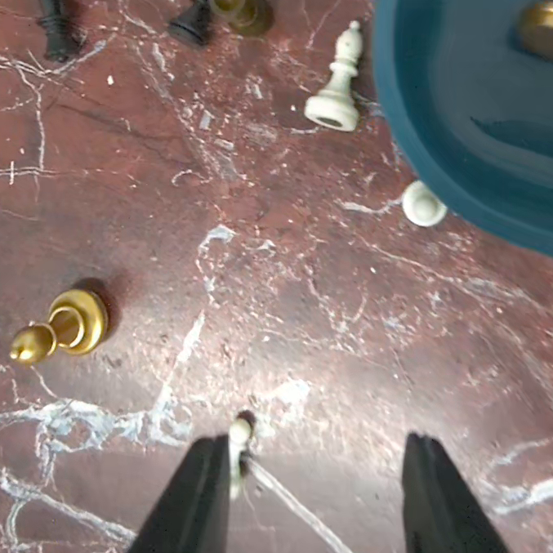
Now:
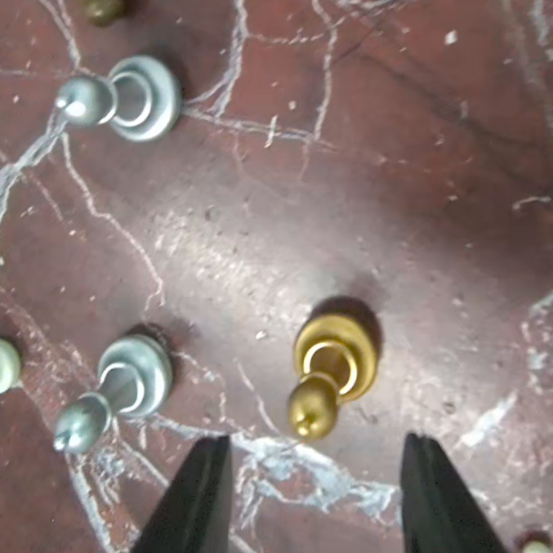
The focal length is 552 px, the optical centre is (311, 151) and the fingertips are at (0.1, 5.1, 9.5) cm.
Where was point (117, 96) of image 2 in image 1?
out of view
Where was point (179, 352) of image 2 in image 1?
out of view
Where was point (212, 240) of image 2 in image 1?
out of view
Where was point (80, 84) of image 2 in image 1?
out of view
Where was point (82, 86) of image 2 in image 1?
out of view
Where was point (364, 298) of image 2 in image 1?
[94, 275]
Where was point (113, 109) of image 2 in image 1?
out of view
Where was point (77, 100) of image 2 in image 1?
out of view
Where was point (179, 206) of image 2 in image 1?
out of view
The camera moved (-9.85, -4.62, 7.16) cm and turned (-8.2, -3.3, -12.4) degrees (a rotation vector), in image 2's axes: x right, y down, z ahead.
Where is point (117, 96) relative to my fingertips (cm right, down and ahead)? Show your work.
Match in image 1: out of view, so can't triangulate
Estimated depth ≈ 16.4 cm
Right of the camera = (x − centre x) × depth ÷ focal length = (117 − 311) × 16.4 ÷ 552 = -5.8 cm
Down from the camera = (y − centre y) × depth ÷ focal length = (96 − 151) × 16.4 ÷ 552 = -1.6 cm
From the fingertips = (right, down, depth) − fingertips = (-5.8, -1.6, 16.4) − (0.1, 5.1, 9.5) = (-5.9, -6.7, 6.9) cm
Between the fingers? no
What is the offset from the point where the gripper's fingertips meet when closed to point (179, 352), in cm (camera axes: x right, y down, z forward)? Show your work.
Match in image 1: out of view, so can't triangulate
Estimated depth ≈ 18.5 cm
Right of the camera ≈ -4.4 cm
Down from the camera ≈ 6.3 cm
From the fingertips = (right, down, depth) − fingertips = (-4.4, 6.3, 18.5) − (0.1, 5.1, 9.5) = (-4.5, 1.2, 9.0) cm
Between the fingers? no
